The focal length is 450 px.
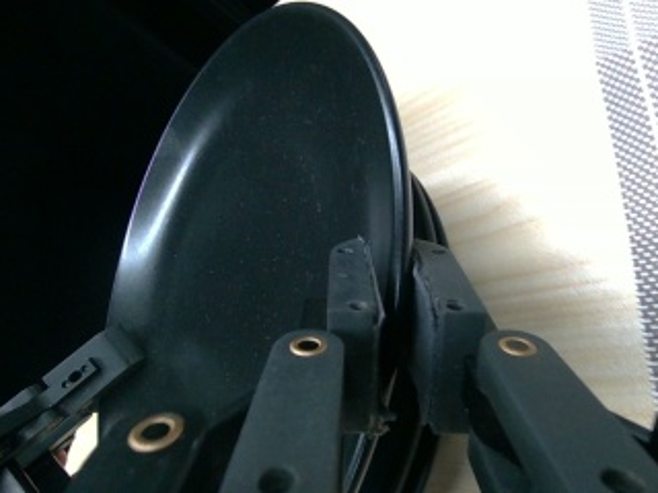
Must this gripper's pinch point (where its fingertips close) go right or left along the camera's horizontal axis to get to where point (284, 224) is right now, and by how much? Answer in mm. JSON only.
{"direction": "left", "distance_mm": 32}

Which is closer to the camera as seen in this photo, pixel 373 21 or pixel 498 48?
pixel 498 48

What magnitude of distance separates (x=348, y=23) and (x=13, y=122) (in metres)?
1.343

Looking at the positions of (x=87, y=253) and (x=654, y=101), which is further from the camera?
(x=87, y=253)

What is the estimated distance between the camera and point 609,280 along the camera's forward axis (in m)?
0.127

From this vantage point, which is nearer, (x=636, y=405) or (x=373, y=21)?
(x=636, y=405)

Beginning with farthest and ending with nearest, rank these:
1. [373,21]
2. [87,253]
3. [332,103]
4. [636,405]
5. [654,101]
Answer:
[87,253], [373,21], [332,103], [654,101], [636,405]

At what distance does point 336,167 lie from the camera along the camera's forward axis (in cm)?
16.8

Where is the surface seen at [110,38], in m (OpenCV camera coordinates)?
(-0.654, -0.626, 1.361)

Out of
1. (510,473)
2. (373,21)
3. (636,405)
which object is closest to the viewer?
(510,473)

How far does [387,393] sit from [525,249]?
9.2 centimetres

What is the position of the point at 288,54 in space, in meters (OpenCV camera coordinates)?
(-0.017, -0.083, 0.193)

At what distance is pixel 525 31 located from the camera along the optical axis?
0.626 feet

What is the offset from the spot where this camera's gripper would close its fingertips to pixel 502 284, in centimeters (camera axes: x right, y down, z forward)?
(4.7, 0.7, 4.1)

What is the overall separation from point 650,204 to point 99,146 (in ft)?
4.737

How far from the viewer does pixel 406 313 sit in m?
0.090

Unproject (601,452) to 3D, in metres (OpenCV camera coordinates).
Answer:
(0.030, 0.023, 0.048)

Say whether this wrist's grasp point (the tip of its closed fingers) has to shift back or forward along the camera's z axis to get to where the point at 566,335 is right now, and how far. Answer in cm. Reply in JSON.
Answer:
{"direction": "forward", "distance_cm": 1.9}

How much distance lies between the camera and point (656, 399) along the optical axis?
0.355 ft

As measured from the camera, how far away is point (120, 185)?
134.7 centimetres

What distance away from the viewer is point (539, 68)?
17.7 cm

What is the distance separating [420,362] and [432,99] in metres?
0.173

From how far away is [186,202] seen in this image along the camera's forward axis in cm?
24.7

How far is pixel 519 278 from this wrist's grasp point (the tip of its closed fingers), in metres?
0.064

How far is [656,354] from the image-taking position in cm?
11.2

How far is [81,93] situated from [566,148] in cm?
145.0

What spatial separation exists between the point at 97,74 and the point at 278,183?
139.4cm
